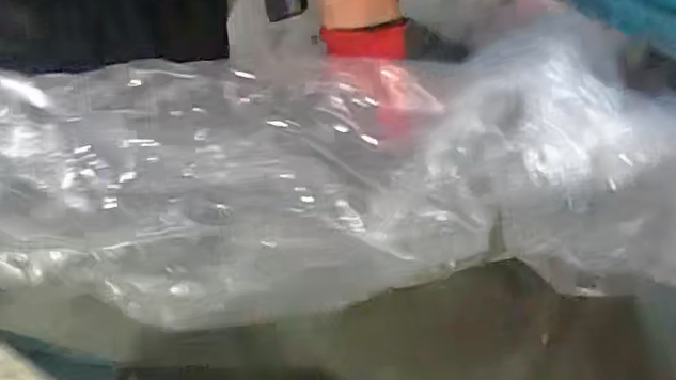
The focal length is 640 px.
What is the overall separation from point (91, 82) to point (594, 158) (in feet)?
1.137

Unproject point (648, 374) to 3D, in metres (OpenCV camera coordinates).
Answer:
(0.585, 0.358, 1.320)

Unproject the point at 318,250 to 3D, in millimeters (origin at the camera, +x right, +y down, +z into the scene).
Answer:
(-19, 51, 536)

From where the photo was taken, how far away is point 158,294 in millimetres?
545

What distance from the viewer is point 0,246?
43.3 centimetres

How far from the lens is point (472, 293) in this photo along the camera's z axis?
146.4cm

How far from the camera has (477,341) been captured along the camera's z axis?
1.443 metres

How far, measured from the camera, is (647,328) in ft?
4.284

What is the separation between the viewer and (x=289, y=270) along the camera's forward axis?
1.778 ft

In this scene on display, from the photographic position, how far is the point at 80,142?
1.309 feet

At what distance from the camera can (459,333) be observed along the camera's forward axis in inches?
57.51

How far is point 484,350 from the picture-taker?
1.430 metres

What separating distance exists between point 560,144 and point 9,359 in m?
0.437

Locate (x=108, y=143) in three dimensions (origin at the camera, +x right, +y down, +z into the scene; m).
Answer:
(-0.153, -0.031, 0.408)

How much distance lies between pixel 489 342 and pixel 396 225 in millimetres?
1014

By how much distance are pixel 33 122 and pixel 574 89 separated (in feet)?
1.209

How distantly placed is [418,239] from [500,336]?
3.241ft

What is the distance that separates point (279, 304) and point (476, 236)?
171 mm
